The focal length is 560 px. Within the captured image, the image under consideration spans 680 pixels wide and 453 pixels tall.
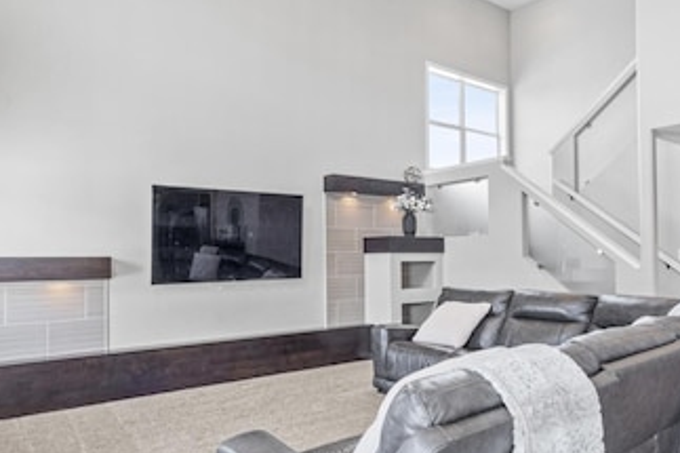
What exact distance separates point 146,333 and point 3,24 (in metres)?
2.80

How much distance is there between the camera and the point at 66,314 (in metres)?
4.67

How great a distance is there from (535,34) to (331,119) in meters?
4.06

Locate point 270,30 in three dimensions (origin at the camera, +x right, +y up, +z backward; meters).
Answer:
(-0.75, 2.13, -6.21)

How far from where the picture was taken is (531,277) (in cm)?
593

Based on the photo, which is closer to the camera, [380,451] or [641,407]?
[380,451]

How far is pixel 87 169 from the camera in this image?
4925mm

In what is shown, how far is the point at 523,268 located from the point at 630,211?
5.40 ft

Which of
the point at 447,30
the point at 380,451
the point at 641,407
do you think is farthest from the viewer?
the point at 447,30

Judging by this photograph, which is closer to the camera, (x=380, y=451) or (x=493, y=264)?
(x=380, y=451)

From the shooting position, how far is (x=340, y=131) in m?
6.73

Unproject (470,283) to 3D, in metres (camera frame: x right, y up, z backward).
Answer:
(1.55, -0.68, -6.59)

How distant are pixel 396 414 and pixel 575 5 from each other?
831 centimetres

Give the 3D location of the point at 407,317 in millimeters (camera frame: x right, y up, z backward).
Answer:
(826, -1100, -6756)

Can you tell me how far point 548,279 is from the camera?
5.79m

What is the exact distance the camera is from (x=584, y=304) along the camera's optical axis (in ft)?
13.9

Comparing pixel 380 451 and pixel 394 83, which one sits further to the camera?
pixel 394 83

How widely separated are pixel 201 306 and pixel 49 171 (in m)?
1.79

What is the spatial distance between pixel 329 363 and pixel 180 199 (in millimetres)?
2334

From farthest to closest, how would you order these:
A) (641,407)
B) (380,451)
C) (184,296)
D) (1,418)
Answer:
1. (184,296)
2. (1,418)
3. (641,407)
4. (380,451)

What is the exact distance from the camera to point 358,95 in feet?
22.8

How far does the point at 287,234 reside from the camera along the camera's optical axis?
6.09m

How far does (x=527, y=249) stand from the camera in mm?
6081
